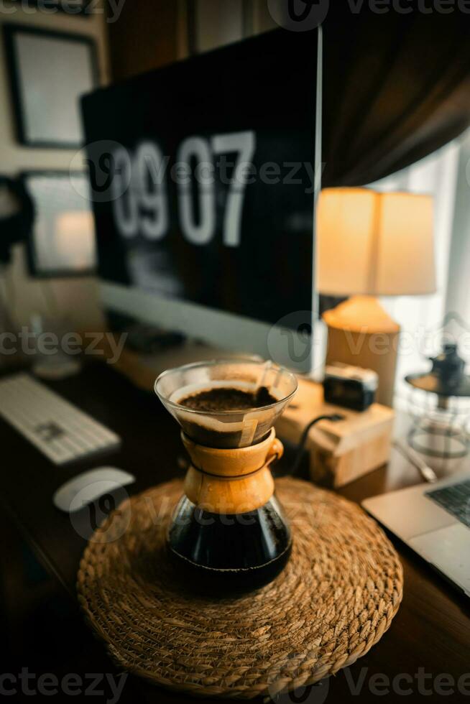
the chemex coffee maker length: 22 centimeters.
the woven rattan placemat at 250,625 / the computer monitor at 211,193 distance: 65 centimeters.
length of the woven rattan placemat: 30 centimeters.
